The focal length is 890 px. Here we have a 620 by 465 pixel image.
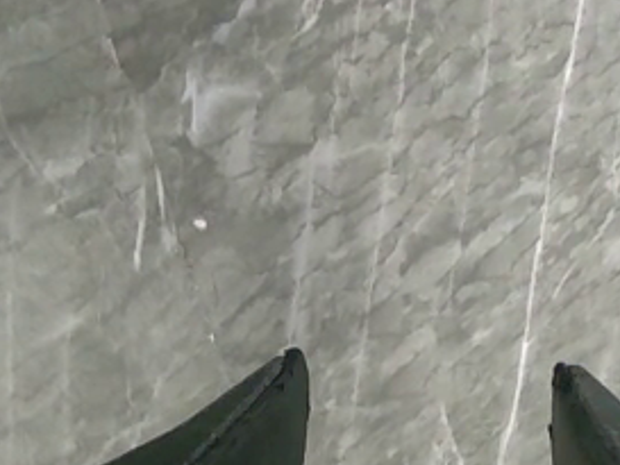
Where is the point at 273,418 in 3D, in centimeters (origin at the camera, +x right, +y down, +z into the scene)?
(-0.5, 2.6, 12.5)

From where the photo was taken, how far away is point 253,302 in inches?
11.55

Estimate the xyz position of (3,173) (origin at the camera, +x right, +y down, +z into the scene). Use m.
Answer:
(-0.079, -0.015, 0.251)

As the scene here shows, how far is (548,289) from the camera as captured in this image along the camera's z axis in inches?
13.92

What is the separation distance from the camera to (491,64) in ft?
1.03

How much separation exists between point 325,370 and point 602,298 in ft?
0.44

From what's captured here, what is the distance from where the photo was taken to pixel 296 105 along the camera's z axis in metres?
0.28

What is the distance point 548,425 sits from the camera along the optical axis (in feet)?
1.23

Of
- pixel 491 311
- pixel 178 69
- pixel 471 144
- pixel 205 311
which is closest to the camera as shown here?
pixel 178 69

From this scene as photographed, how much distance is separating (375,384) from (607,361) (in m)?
0.12

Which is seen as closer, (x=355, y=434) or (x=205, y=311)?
(x=205, y=311)

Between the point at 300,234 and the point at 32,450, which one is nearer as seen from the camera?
the point at 32,450

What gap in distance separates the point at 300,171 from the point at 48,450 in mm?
113

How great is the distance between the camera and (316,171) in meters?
0.29

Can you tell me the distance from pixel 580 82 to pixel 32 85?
7.73 inches

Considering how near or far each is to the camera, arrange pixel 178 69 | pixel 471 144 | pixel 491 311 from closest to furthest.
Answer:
pixel 178 69
pixel 471 144
pixel 491 311

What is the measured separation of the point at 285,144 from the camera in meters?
0.28

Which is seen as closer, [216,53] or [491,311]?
[216,53]

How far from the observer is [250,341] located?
0.972 ft

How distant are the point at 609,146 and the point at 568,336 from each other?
83 mm

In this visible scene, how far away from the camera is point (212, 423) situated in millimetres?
114

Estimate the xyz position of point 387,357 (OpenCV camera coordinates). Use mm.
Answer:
(29, 46, 324)

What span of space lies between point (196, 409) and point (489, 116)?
5.66 inches
